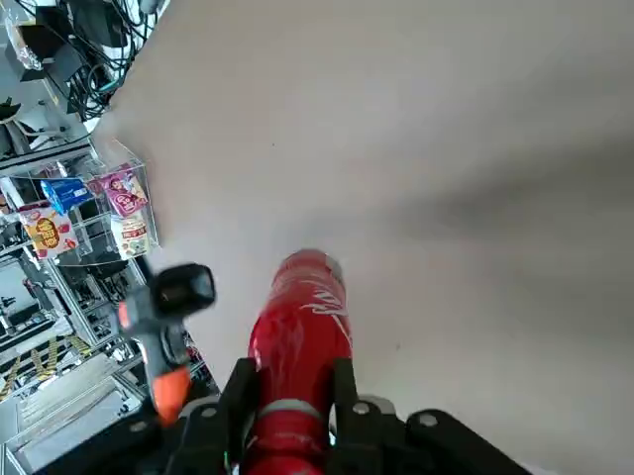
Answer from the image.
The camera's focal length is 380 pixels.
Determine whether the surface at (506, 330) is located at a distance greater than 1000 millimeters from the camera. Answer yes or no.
No

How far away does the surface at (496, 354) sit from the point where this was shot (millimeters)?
498

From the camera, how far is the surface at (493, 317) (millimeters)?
476

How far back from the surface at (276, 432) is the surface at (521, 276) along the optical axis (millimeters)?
312

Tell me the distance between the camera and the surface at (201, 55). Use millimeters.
667

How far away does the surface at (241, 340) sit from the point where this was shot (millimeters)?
1096

